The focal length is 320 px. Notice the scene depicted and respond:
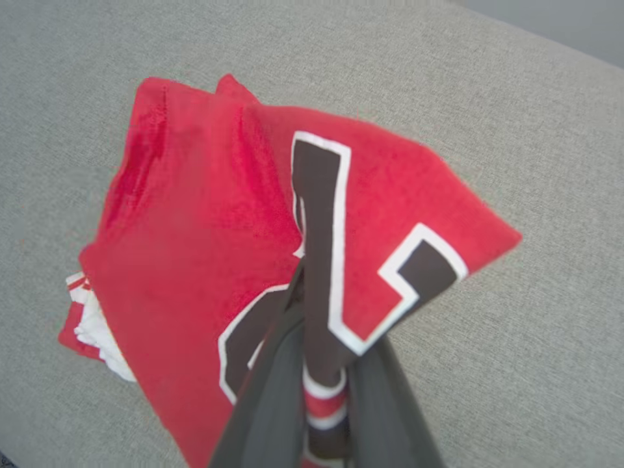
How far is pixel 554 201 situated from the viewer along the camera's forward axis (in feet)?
0.695

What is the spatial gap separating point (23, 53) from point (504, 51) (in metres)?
0.425

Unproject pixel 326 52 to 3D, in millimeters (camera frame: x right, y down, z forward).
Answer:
(12, -147, 256)

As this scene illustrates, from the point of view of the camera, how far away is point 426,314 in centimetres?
19.1

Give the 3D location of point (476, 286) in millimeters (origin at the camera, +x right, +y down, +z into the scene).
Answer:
(101, 32, 195)

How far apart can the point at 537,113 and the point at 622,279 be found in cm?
13.1

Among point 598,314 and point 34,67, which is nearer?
point 598,314

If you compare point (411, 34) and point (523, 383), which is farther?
point (411, 34)

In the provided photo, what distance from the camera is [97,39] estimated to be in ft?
0.893

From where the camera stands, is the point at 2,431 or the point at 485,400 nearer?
the point at 485,400

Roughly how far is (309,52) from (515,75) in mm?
168

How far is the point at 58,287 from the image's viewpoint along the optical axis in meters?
0.213

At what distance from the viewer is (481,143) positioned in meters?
0.226

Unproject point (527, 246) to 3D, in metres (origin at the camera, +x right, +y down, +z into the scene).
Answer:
(0.138, 0.008, 0.202)

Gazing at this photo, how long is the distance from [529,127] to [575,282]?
115 mm

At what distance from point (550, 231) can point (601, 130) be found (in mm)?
103

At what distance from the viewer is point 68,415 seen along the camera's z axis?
0.197 m

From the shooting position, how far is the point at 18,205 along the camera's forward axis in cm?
23.1

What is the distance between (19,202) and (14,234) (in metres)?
0.025

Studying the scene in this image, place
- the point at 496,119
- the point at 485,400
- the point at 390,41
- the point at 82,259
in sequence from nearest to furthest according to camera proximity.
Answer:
the point at 485,400
the point at 82,259
the point at 496,119
the point at 390,41

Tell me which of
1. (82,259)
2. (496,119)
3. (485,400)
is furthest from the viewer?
(496,119)

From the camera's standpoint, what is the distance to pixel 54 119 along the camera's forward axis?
249 mm

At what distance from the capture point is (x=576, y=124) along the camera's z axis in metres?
0.234
